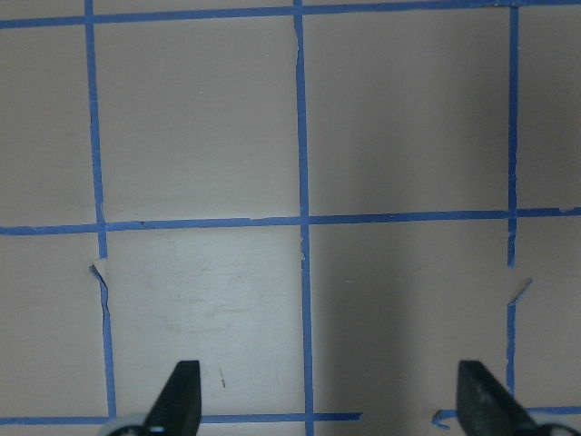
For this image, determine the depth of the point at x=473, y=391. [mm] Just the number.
132
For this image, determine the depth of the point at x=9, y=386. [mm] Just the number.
516
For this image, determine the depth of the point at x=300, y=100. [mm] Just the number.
484
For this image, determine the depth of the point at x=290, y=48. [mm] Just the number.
480
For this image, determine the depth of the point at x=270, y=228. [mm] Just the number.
495
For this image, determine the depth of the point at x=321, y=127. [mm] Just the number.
485
